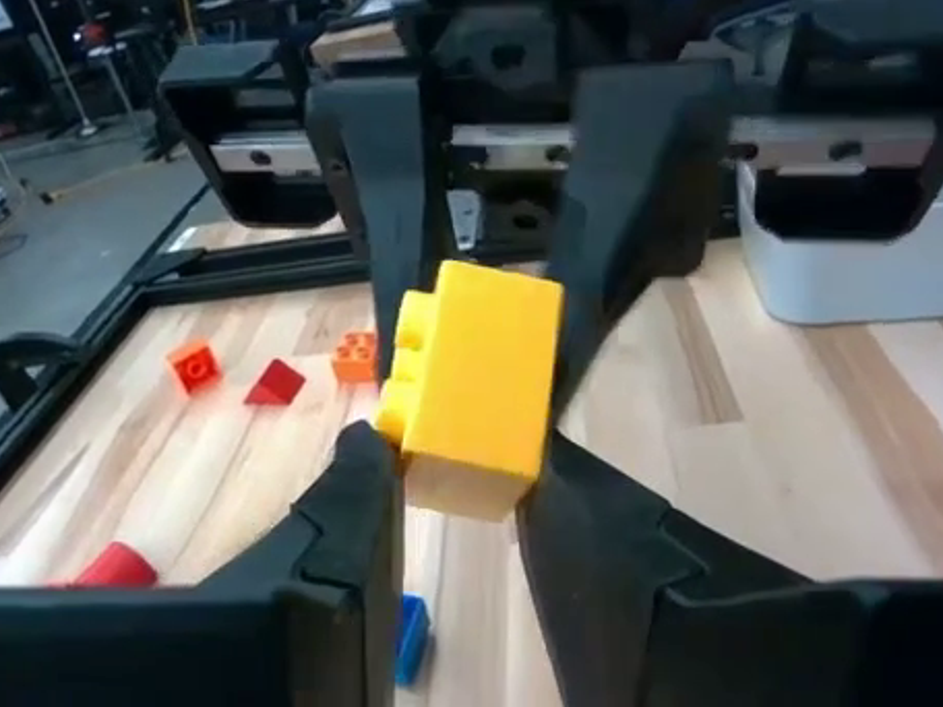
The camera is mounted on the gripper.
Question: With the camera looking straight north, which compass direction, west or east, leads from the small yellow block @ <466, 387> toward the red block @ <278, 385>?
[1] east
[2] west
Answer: [2]

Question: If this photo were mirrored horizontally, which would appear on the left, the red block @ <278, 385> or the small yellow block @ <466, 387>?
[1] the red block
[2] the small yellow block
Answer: [2]

